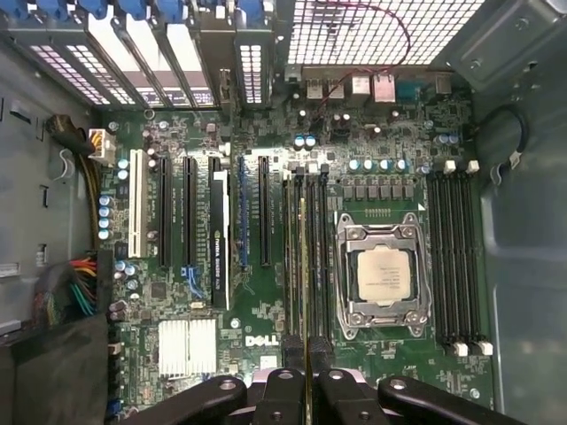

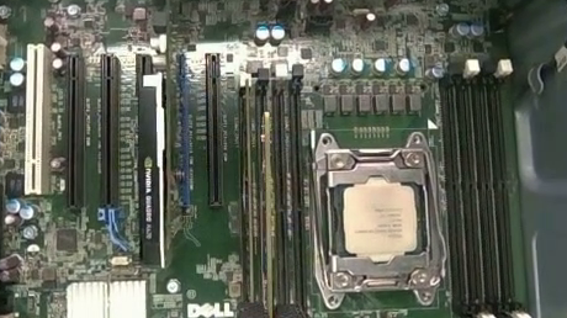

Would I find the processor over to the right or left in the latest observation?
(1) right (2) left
1
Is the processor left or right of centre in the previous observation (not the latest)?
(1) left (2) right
2
